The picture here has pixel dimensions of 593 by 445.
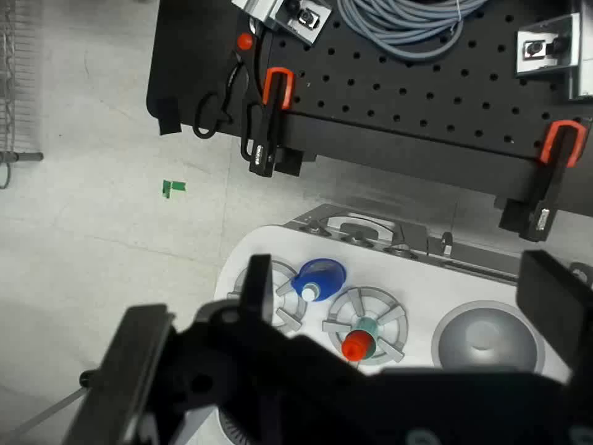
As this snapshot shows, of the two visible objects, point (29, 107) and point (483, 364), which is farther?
point (29, 107)

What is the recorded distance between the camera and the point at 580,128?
584 mm

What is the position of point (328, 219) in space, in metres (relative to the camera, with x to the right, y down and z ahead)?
(0.061, -0.006, 0.847)

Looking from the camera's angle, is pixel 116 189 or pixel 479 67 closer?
pixel 479 67

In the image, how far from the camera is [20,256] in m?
1.722

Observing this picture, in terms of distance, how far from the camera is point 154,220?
1524mm

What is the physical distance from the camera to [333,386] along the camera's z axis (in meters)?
0.083

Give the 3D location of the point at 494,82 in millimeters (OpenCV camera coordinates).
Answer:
(276, -195, 619)

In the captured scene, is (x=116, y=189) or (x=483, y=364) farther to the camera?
(x=116, y=189)

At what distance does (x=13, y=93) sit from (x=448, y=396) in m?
1.857

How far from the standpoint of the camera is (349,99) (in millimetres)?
685

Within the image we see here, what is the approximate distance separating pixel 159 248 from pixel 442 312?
1.071m

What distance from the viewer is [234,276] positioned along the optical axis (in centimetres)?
82.2

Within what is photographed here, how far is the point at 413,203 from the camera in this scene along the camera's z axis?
1.286 metres

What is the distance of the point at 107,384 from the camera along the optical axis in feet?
0.306

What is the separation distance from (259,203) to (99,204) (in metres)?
0.582

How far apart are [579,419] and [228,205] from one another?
4.569 ft

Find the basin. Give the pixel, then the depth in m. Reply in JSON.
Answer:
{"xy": [485, 337], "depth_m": 0.709}
